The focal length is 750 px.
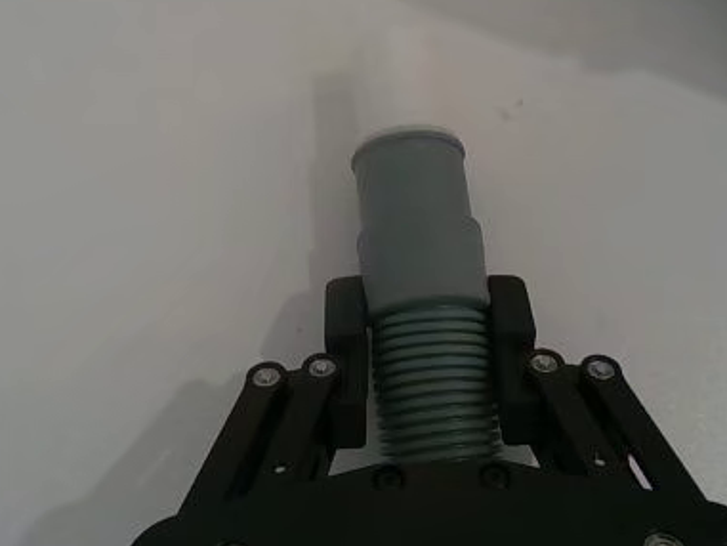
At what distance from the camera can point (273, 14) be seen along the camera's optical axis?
0.529ft

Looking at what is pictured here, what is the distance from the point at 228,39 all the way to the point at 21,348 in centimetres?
7.4

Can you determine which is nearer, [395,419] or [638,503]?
[638,503]

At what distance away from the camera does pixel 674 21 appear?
17.8cm

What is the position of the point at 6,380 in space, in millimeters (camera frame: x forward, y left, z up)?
(133, 61, -18)

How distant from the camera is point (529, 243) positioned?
0.15 metres

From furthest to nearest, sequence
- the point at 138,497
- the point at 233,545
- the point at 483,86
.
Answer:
the point at 483,86 > the point at 138,497 > the point at 233,545

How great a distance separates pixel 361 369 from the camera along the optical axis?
145 mm

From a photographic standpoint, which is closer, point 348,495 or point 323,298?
point 348,495

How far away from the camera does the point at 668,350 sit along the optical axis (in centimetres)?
14.9

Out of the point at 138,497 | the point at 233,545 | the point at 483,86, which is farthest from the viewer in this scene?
the point at 483,86

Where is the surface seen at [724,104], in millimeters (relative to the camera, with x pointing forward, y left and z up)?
(171, -86, 40)

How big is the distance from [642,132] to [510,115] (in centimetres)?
3.1

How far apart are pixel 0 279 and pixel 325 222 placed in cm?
6.0

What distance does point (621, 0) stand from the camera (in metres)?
0.18

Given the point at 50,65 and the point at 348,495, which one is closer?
the point at 348,495

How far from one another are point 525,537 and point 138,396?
0.07 meters

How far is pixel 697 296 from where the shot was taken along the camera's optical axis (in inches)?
6.02

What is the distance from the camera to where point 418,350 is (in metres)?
0.15

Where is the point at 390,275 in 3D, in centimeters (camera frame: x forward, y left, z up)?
(15.0, -0.5, 0.0)

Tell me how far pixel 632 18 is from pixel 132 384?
0.14 metres

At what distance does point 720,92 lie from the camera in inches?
6.80

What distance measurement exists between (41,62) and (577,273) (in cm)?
11.7
